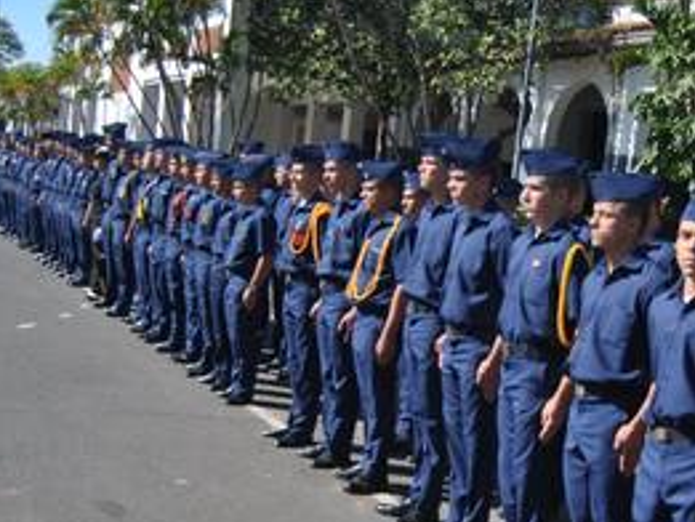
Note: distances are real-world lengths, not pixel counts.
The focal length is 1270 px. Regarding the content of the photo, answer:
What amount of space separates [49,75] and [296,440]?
45.4 m

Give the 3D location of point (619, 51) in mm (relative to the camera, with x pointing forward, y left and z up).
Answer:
(21786, -4664, 3608)

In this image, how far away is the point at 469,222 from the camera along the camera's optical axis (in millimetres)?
6457

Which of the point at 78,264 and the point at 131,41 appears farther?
the point at 131,41

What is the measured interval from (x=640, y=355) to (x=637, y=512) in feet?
2.11

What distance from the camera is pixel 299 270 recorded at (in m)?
8.62

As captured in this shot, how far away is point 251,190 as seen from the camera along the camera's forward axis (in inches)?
403

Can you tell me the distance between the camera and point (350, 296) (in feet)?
25.1

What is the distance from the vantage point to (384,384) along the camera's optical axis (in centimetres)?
737

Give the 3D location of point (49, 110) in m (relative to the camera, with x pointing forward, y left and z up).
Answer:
(57.38, 12.65, 6.37)

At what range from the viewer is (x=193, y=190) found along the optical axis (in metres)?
11.4

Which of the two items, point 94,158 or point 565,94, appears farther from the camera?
point 565,94

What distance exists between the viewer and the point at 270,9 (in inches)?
1112

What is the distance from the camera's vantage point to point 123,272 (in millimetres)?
14392

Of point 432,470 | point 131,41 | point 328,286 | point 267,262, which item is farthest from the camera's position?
point 131,41

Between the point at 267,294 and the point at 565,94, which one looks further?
the point at 565,94

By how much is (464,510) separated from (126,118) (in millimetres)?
43364

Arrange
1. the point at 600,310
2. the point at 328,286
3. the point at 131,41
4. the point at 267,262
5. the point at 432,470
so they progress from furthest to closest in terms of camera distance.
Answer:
the point at 131,41 > the point at 267,262 > the point at 328,286 > the point at 432,470 > the point at 600,310

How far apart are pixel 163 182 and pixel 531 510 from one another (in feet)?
24.9

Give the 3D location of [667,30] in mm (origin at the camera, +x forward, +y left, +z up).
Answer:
(18436, -4659, 3380)

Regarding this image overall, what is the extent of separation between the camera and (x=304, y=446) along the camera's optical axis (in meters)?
8.46

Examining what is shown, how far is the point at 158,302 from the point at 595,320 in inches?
322

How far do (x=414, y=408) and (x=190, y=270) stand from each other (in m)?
4.85
